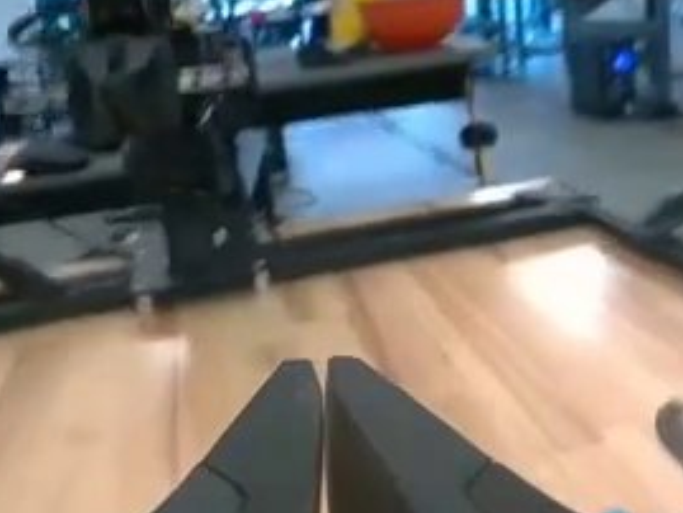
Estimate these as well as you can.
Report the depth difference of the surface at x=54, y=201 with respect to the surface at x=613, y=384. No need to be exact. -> 21 inches behind.
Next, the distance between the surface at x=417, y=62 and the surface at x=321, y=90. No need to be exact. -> Looks like 5 inches.
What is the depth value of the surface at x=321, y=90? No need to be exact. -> About 41 inches.
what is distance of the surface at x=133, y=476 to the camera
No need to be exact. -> Looks like 19 inches.
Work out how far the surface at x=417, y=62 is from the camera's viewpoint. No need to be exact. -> About 41 inches.
